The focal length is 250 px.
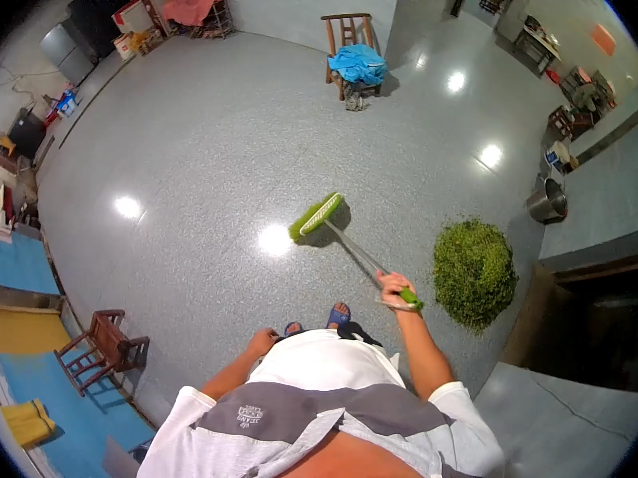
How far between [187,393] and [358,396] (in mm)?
260

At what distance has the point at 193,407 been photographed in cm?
26.2

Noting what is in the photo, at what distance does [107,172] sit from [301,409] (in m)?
2.965

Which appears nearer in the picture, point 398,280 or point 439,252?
point 398,280

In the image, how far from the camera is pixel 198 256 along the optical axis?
1.496 metres

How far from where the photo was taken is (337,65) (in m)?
1.460

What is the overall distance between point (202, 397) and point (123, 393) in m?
1.672

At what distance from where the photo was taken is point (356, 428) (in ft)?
0.624

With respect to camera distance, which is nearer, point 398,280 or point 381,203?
point 398,280

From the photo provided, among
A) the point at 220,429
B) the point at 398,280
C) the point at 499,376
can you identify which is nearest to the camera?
the point at 220,429

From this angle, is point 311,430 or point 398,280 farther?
point 398,280

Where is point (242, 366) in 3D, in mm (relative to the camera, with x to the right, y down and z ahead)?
(-174, 291, 486)

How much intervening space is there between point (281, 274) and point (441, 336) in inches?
45.97

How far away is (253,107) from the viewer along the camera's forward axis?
178.9 cm

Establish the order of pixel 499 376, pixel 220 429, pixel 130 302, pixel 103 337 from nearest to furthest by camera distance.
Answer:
pixel 220 429, pixel 103 337, pixel 499 376, pixel 130 302

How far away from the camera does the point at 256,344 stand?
61.9 cm

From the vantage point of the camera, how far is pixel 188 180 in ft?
5.444

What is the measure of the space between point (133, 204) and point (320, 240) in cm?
160.8

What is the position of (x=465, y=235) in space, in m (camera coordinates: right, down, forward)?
(1.005, -0.024, 1.465)

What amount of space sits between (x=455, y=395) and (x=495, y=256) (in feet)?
4.181

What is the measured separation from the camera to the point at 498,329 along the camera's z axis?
1.357m

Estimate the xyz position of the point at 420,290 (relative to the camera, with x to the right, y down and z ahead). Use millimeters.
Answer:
(634, 320, 1415)

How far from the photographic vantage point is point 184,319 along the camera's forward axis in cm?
139.4
